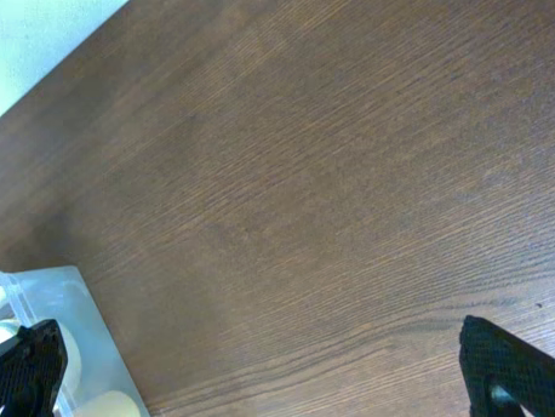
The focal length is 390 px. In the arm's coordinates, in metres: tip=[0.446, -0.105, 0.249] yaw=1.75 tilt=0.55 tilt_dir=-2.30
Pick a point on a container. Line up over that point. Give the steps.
Container: at (23, 297)
Where the gripper would land: (359, 238)
Offset right in the image ≈ -0.289 m
Offset up in the image ≈ -0.060 m
Image right, in the arm's axes = (cos(yaw), sin(yaw)) = (cos(1.75), sin(1.75)) = (-0.178, 0.984)
Image up, in the arm's axes = (-sin(yaw), cos(yaw)) = (-0.984, -0.178)
Move = offset right × image right + offset up × image up = -0.289 × (-0.178, 0.984) + (-0.060) × (-0.984, -0.178) = (0.110, -0.274) m
New position = tip + move = (0.446, -0.105) + (0.110, -0.274) = (0.556, -0.379) m
Length of the move = √(0.110² + (-0.274)²) = 0.295 m
Lined up already (within 0.02 m)? 0.295 ≥ 0.02, so no
